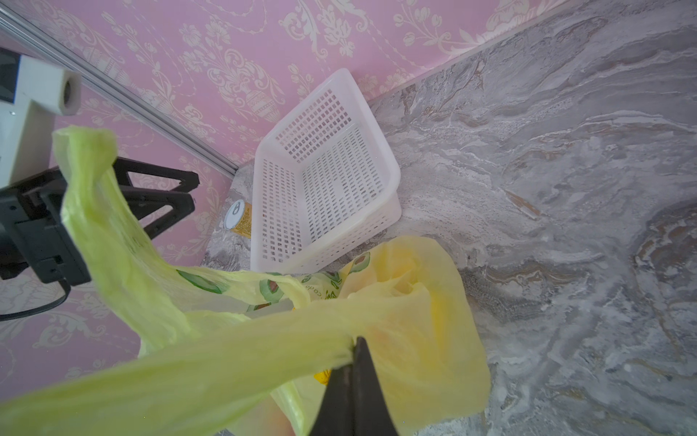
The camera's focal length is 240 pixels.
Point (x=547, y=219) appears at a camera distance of 275 mm.
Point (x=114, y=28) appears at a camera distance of 534 mm.
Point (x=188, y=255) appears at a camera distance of 759 mm.
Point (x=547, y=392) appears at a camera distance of 220 mm.
